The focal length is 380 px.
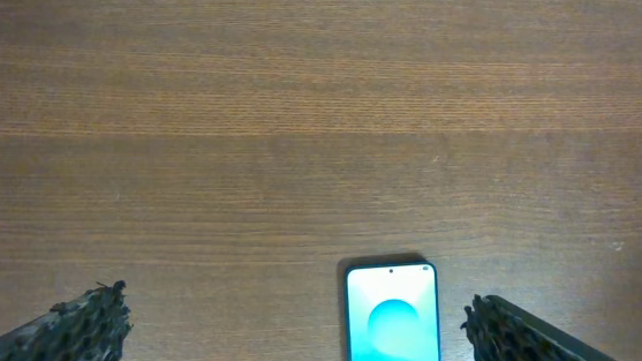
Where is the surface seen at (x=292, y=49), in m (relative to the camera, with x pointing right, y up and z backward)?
(-0.024, 0.108, -0.307)

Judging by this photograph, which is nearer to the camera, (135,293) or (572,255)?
(135,293)

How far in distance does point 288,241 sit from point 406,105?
0.491 ft

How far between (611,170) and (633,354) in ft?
0.536

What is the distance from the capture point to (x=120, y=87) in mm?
289

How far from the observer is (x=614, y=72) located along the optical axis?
1.126ft

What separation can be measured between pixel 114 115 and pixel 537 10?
37.0 cm

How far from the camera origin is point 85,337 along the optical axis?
8.1cm

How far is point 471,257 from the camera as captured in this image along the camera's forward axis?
12.69 inches

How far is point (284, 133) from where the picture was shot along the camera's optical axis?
30.5cm

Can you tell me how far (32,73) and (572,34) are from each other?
0.455 m

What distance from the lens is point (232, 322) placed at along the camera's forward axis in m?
0.296

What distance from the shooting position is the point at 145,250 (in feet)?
0.948

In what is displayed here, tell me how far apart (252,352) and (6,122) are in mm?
264

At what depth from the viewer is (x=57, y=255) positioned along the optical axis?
280mm

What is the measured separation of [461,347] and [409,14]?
28.5 centimetres

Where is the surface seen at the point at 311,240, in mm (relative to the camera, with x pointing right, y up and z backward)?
(-8, -49, -306)

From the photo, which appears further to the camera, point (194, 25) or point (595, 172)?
point (595, 172)

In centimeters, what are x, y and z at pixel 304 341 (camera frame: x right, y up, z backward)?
(-1.3, -13.1, -30.3)

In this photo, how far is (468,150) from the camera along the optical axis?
0.324 m

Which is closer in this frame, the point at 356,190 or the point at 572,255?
the point at 356,190
